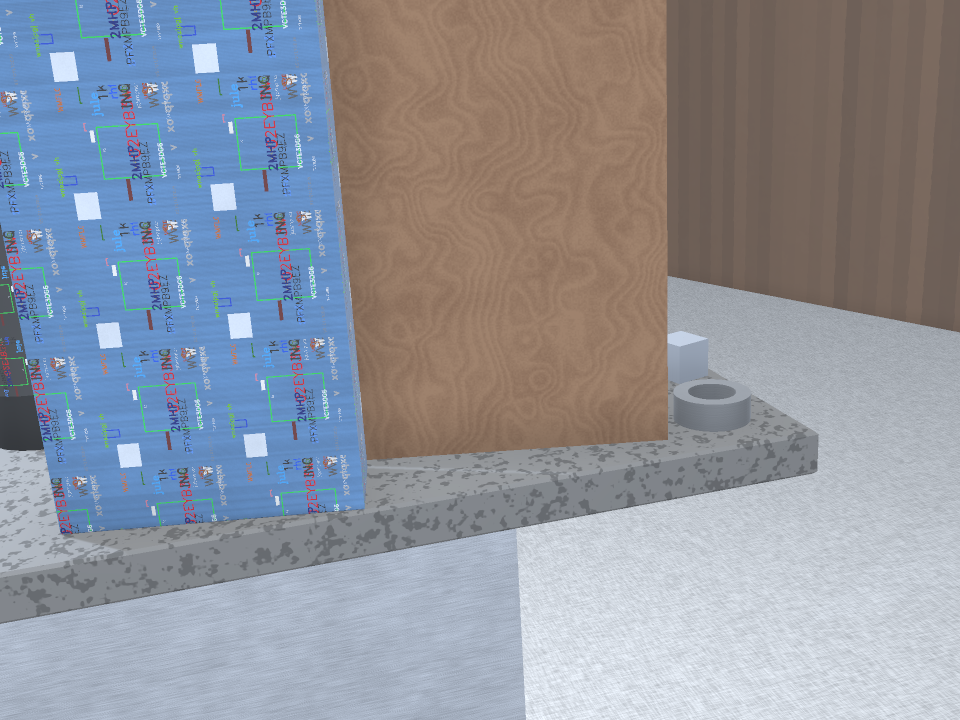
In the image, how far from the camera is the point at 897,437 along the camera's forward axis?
3.072 meters

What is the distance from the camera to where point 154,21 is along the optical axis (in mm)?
531

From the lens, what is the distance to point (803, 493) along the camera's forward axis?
9.044 ft

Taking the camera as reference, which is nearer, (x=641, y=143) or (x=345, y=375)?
(x=345, y=375)

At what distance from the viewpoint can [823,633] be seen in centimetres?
214.1

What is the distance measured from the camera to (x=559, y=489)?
650 mm

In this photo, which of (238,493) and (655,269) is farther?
(655,269)

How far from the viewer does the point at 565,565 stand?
2.466m

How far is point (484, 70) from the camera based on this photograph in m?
0.619

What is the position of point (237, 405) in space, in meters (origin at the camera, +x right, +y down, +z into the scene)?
(-0.135, 0.025, 0.594)

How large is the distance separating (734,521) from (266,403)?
2.198 meters

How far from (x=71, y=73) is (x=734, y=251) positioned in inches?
174.52

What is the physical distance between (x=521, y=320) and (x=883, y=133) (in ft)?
12.459

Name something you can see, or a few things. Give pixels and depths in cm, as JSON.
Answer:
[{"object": "cube", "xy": [687, 357], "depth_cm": 79.4}]

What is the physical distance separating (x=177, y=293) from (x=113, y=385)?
64mm

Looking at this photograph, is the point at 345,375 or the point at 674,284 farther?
the point at 674,284

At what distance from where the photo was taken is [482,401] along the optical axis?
68.1cm

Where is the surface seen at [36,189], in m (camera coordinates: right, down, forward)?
(-0.229, -0.088, 0.551)
